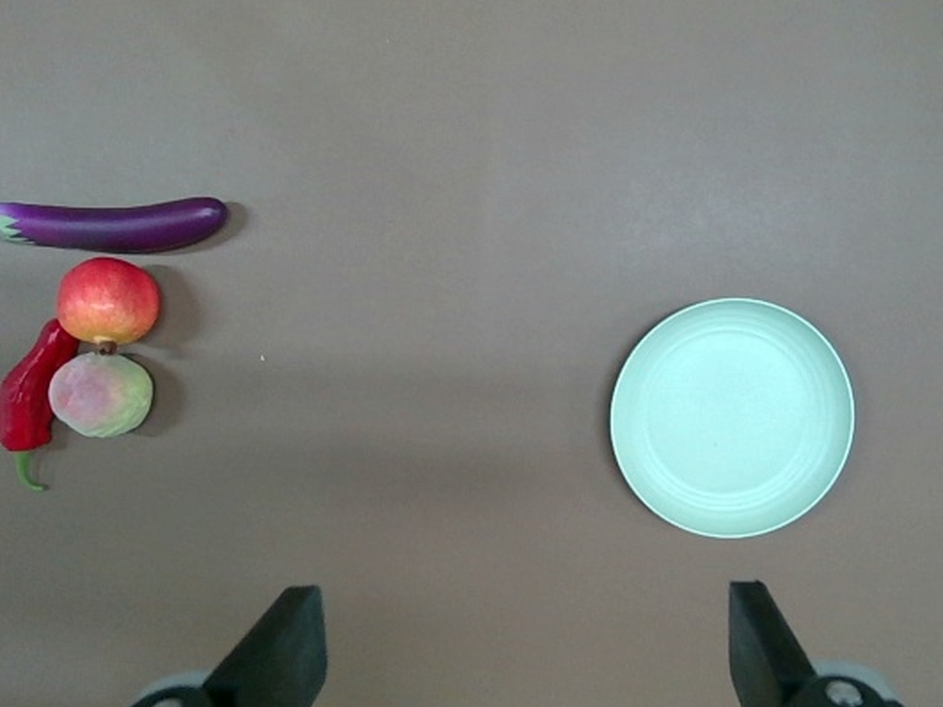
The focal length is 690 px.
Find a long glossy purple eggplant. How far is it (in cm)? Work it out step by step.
Pixel: (109, 226)
Edges: (114, 209), (115, 253)
Span in the image = √((115 − 114)² + (253 − 209)²) = 44 px
Physical span ≈ 4.1 cm
Depth = focal length × physical span ÷ span in the image = 690 × 4.1 ÷ 44 = 64.3 cm
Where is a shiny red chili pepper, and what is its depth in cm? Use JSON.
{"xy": [32, 395], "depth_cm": 61.8}
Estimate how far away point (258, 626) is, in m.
0.129
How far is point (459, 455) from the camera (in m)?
0.664
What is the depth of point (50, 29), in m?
0.634
